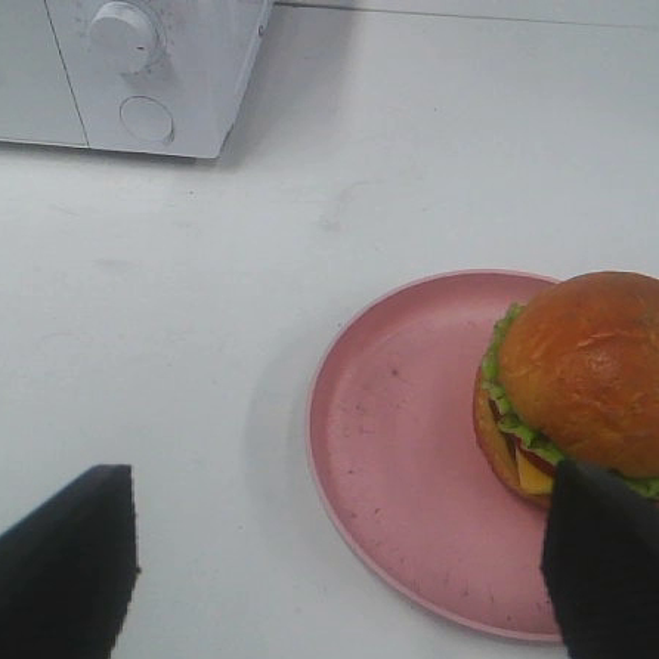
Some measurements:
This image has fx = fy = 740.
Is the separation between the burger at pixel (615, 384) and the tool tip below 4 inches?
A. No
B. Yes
A.
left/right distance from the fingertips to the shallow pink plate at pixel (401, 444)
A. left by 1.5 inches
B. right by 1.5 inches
B.
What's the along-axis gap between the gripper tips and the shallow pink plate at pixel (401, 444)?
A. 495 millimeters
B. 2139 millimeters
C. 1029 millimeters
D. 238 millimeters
D.
